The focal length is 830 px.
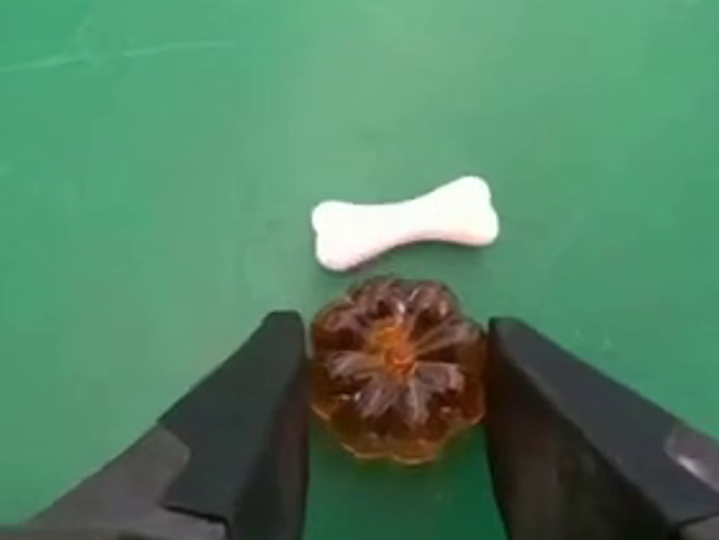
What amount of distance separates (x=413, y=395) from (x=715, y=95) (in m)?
0.063

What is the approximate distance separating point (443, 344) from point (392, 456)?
0.046ft

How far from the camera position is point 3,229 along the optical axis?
10.6 centimetres

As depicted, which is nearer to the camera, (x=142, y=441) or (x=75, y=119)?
(x=142, y=441)

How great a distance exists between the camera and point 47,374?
103mm

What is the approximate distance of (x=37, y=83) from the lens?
0.112m

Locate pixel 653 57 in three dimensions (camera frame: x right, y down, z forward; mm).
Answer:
(42, -30, 118)

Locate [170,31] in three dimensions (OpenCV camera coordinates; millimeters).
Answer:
(-27, -34, 116)

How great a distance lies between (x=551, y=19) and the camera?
0.390 ft

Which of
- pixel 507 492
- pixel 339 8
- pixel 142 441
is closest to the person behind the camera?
pixel 142 441

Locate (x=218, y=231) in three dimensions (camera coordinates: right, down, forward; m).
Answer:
(-0.019, -0.005, 0.109)

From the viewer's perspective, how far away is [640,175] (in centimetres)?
11.4

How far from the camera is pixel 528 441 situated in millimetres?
89

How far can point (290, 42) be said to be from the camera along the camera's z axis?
0.116 metres

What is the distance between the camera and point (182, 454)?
0.070 m

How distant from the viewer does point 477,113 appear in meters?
0.114

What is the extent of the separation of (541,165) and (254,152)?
3.9 centimetres

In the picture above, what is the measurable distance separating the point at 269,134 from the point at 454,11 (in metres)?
0.032

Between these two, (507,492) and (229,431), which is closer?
(229,431)

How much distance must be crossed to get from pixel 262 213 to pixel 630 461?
5.8 centimetres

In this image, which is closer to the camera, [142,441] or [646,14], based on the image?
[142,441]

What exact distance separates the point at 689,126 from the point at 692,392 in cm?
3.6

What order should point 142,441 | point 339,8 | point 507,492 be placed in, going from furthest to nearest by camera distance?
point 339,8
point 507,492
point 142,441
